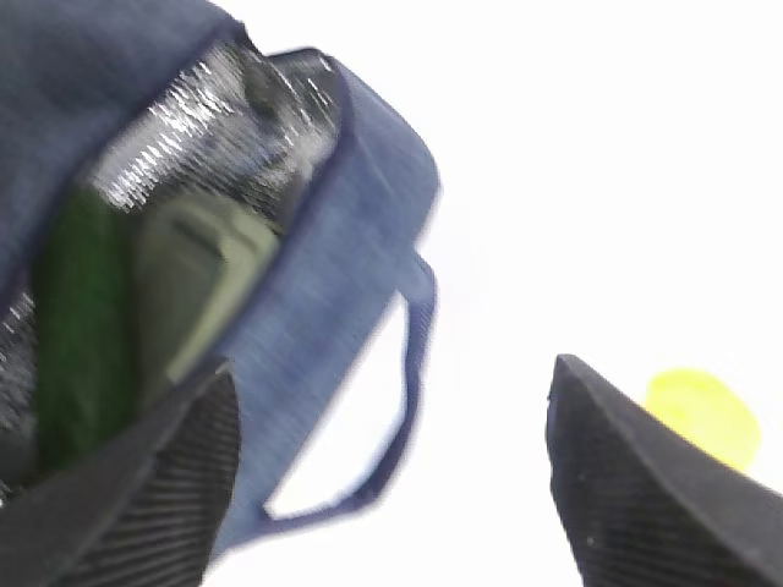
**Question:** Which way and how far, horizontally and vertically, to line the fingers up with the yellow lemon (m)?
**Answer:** 0.164 meters to the right, 0.124 meters down

